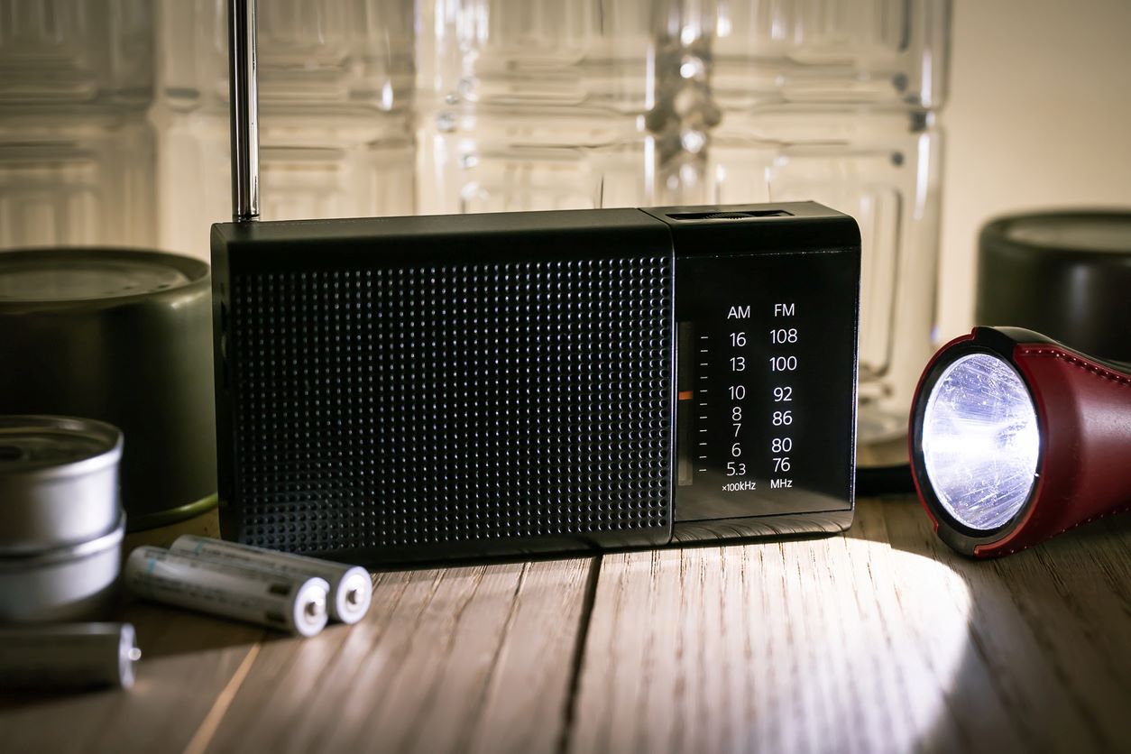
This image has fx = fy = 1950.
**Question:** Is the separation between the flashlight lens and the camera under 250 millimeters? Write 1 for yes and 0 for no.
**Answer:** 0

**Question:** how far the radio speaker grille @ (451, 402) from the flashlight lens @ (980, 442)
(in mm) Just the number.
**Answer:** 110

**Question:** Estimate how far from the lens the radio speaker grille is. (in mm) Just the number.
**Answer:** 384

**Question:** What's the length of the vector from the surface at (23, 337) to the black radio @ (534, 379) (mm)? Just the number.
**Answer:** 105

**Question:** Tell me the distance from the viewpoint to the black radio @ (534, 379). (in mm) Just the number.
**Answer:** 387

